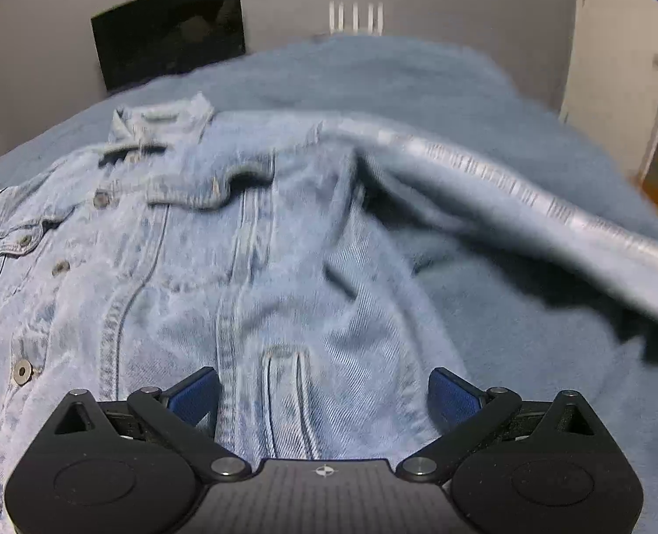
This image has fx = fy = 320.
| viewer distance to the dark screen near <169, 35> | 117cm |
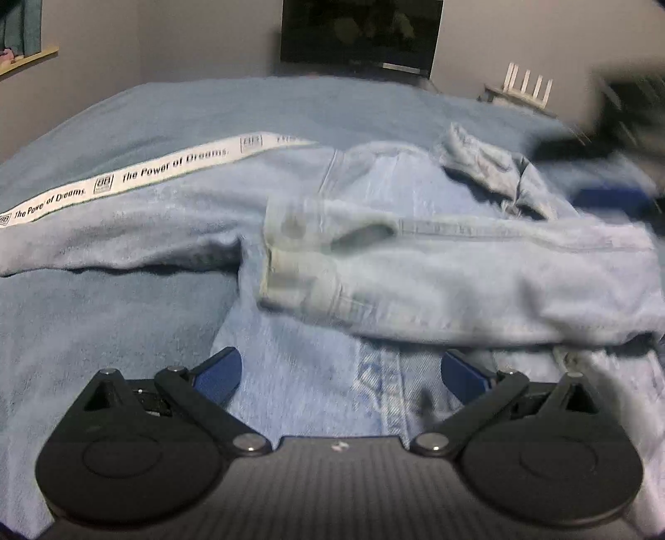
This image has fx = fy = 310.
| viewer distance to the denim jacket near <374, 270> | 20cm |
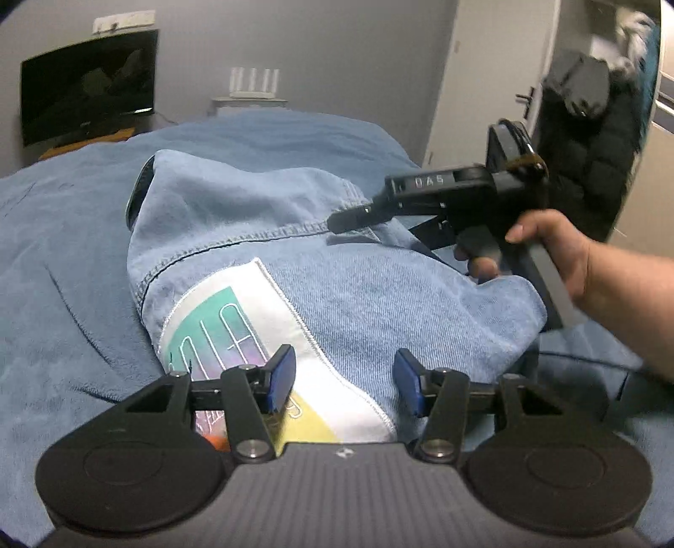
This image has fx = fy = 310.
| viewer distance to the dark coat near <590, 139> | 88cm |
